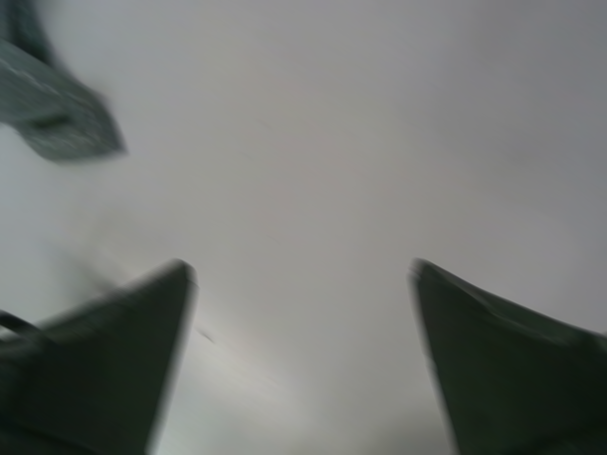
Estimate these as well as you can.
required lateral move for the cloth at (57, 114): left
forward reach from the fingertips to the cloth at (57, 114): 226 millimetres
